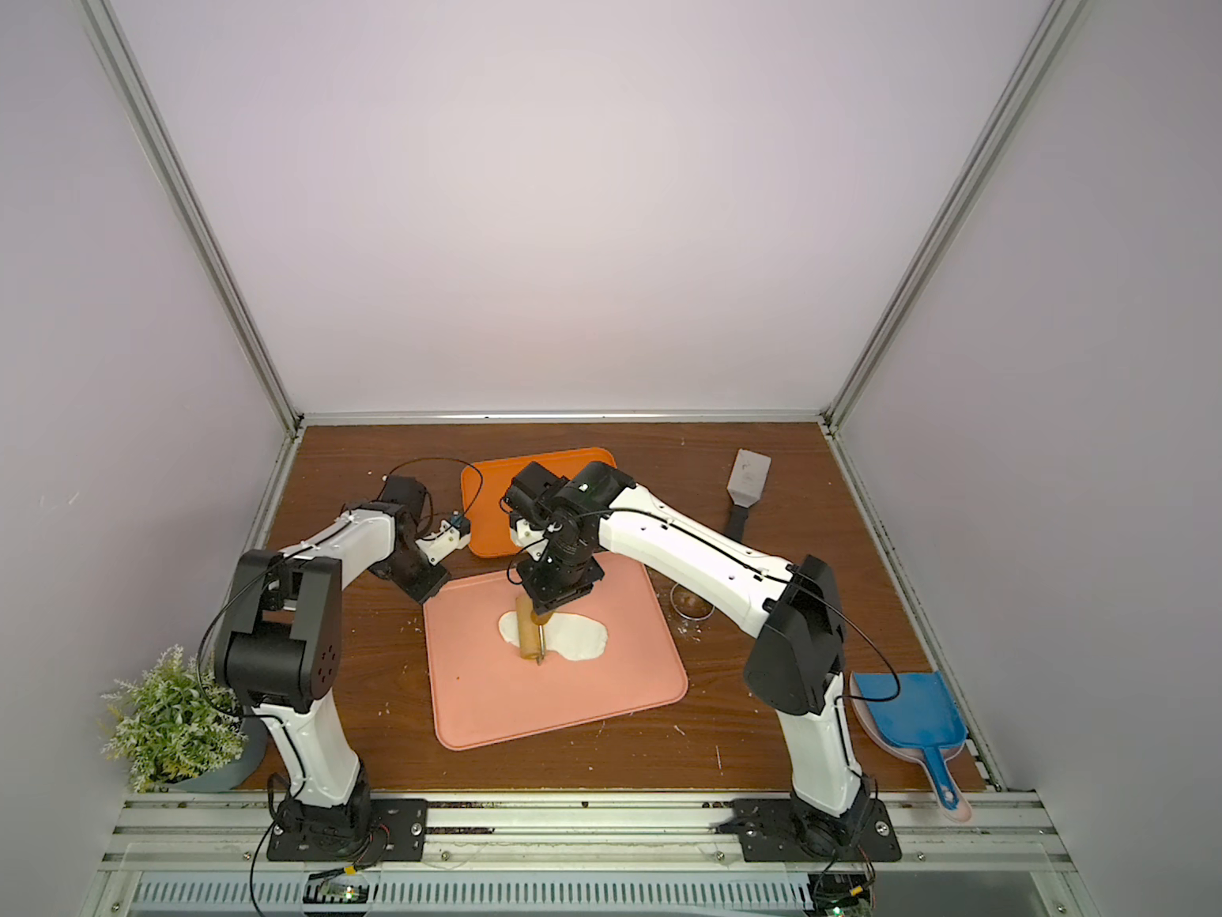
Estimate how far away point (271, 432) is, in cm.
123.4
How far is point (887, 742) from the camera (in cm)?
80.0
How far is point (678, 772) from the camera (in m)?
0.80
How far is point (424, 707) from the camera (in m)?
0.85
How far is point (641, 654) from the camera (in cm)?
88.8
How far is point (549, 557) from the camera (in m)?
0.70
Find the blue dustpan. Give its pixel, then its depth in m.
(926, 725), 0.821 m
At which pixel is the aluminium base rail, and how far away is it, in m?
(215, 849), 0.746 m
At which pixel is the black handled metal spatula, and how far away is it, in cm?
(745, 485), 112.4 cm
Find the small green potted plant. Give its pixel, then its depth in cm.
(171, 726), 67.5 cm
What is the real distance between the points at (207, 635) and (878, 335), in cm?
117.4
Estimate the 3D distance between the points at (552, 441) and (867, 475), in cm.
65.3
